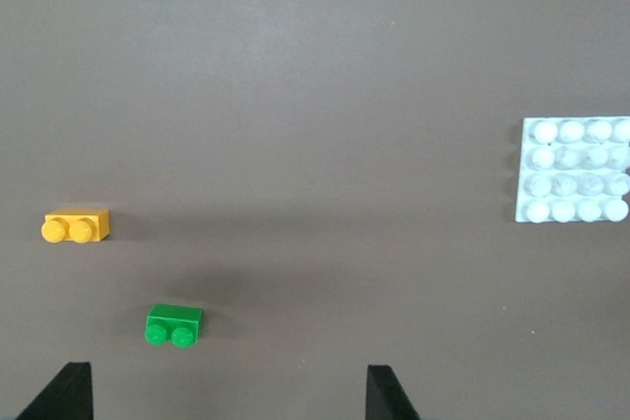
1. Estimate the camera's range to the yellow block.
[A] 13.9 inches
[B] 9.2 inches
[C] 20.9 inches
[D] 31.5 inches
C
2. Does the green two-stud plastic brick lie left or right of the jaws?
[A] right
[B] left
B
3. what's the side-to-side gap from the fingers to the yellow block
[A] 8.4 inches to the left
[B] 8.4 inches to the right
A
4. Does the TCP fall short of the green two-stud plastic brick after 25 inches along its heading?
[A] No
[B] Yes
A
